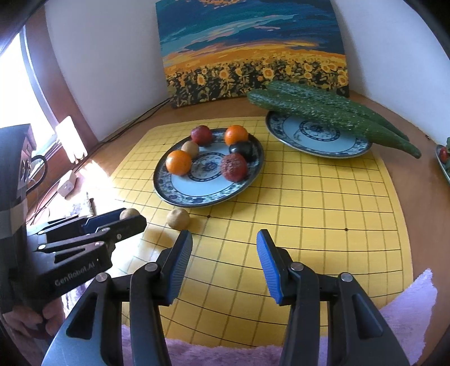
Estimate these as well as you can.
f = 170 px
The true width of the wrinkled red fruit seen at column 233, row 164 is 2.8 centimeters.
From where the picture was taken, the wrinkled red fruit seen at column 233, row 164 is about 17.9 centimeters away.
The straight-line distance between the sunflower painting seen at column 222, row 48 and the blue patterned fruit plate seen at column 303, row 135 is 31.4 centimeters.
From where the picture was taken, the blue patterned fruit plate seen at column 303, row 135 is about 22.9 centimeters away.
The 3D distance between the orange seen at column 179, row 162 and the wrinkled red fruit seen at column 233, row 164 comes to 7.2 centimeters.
